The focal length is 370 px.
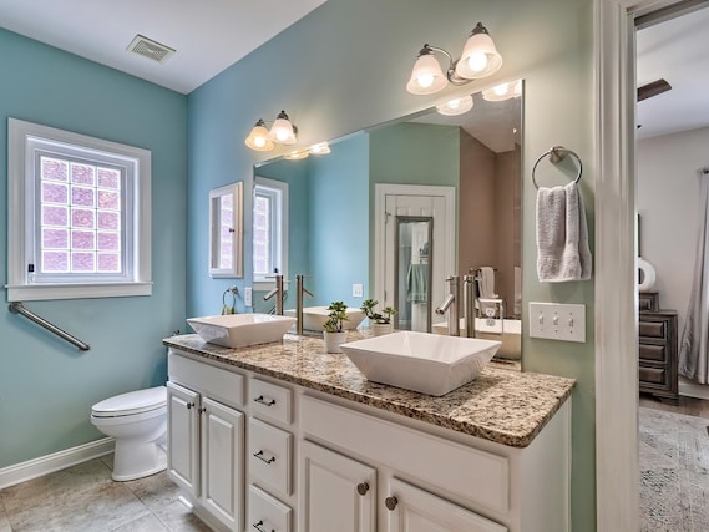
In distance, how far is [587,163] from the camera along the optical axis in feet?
3.98

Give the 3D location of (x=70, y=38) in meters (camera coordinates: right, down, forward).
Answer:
(-1.73, -1.39, 2.27)

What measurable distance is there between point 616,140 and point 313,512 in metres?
1.54

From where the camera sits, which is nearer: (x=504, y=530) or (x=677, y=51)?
(x=504, y=530)

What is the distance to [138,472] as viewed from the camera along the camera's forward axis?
2.30 m

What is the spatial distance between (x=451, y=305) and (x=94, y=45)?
2676 millimetres

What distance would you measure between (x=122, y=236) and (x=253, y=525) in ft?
7.16

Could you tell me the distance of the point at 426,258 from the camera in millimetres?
1649

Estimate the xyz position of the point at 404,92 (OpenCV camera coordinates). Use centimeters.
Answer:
(22, -77, 167)

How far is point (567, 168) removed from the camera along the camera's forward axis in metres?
1.26

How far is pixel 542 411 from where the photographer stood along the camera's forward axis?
37.6 inches

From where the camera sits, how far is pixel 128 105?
2689 mm

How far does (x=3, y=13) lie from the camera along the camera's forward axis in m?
2.04

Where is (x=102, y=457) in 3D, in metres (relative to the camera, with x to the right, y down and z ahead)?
(-1.71, 1.30, 2.53)

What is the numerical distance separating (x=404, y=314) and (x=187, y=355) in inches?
43.4

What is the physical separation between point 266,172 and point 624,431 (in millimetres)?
2152

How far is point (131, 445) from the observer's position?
230 cm

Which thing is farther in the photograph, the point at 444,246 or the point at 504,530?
the point at 444,246

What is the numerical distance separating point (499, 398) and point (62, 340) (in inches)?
105

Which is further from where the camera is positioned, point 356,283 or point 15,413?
point 15,413

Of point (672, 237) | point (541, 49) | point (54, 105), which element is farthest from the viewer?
point (672, 237)

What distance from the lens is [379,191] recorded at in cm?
180

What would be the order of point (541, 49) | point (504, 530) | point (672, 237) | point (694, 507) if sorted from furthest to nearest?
point (672, 237) → point (694, 507) → point (541, 49) → point (504, 530)
